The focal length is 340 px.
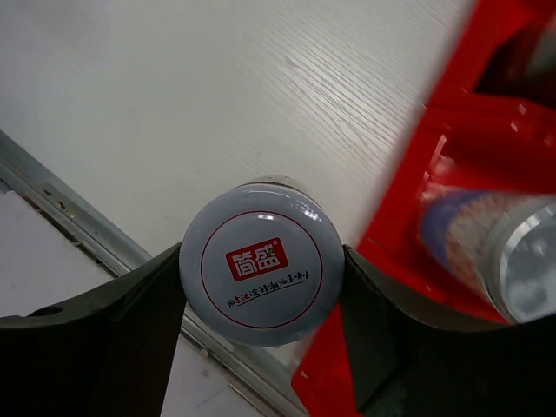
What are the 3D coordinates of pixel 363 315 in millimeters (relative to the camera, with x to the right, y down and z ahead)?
(25, 30, 101)

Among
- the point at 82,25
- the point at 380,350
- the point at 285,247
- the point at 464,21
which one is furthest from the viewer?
the point at 82,25

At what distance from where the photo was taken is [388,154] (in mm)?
278

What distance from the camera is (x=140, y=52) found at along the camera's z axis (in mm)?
294

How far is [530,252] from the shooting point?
131mm

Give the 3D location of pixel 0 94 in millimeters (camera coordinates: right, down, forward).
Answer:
(-258, -111, 313)

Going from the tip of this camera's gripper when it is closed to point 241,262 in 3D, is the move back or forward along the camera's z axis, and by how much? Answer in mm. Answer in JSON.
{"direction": "back", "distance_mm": 27}

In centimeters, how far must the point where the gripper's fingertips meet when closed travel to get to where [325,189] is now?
14.9

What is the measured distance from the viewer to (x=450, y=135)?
23.0cm

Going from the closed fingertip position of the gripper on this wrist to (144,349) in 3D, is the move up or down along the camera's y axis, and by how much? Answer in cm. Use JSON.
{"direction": "down", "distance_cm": 2.2}

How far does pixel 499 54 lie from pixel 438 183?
96mm

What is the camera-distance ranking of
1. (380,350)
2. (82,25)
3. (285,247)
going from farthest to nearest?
1. (82,25)
2. (285,247)
3. (380,350)

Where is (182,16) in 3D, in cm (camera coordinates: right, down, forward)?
(-8.2, -16.8, 28.6)

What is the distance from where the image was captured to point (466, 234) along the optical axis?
16.3cm

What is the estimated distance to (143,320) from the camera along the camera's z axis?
0.097m

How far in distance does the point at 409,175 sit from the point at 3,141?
0.364m

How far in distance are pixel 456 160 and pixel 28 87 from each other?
0.380 meters

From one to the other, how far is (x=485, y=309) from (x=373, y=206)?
0.360 ft

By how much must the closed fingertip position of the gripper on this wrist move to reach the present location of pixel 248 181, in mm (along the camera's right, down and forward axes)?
(-20, -45, 144)

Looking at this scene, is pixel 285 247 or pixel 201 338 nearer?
pixel 285 247

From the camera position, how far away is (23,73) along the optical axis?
30.8cm

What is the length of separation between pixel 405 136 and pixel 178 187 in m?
0.197

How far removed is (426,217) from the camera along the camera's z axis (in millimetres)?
226

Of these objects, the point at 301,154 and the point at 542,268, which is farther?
the point at 301,154

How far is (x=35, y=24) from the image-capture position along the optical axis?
0.303m

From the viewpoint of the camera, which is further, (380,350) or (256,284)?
(256,284)

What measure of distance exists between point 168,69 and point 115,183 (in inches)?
4.43
